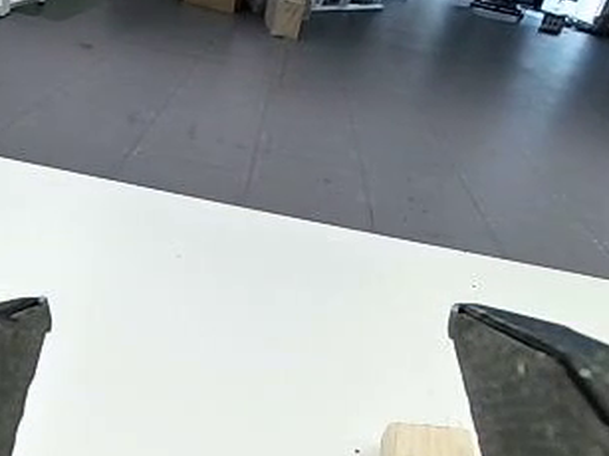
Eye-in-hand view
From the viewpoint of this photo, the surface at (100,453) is 23 cm away.
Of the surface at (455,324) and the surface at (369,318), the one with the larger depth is the surface at (369,318).
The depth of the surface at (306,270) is 39 cm.
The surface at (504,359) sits 8 cm from the camera.
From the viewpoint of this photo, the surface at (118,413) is 25 cm away.
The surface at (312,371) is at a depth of 30 cm.
